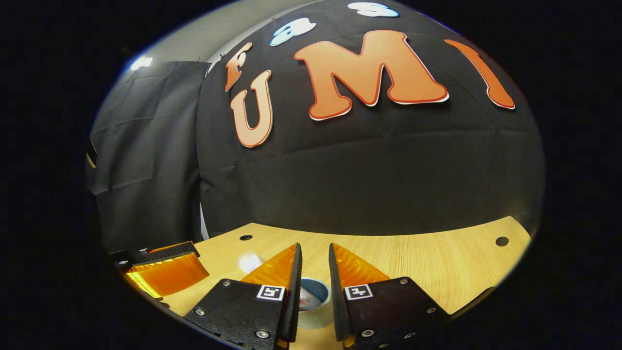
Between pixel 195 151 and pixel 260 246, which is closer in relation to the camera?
pixel 260 246

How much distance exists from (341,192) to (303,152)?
0.526ft

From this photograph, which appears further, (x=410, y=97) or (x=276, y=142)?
(x=276, y=142)

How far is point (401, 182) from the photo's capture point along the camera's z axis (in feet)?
1.058

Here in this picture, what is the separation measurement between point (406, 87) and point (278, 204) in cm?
55.5

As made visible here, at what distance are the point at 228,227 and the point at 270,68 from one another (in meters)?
0.851

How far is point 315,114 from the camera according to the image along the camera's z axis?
373 millimetres

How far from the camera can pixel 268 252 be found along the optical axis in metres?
0.391

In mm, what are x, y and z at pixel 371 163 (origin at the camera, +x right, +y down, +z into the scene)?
(139, -43, 346)

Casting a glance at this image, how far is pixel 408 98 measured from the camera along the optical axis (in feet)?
0.797

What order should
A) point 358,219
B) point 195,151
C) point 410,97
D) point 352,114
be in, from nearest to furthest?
1. point 410,97
2. point 352,114
3. point 358,219
4. point 195,151

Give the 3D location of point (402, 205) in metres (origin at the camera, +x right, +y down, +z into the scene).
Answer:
(0.222, 0.074, 0.337)

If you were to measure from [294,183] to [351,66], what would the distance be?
413 mm

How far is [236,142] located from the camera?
1.941ft

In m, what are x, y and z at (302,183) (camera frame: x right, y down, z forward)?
(-0.032, 0.015, 0.465)

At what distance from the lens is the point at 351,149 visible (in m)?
0.360

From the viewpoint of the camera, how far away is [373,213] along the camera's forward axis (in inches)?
15.04

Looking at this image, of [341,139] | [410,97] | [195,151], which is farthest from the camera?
[195,151]

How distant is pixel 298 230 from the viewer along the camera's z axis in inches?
21.00

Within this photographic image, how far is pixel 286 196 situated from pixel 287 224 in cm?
13.0

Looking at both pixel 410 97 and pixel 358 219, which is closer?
pixel 410 97

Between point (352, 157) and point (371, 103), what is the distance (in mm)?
157

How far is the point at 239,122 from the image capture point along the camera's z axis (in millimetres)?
553
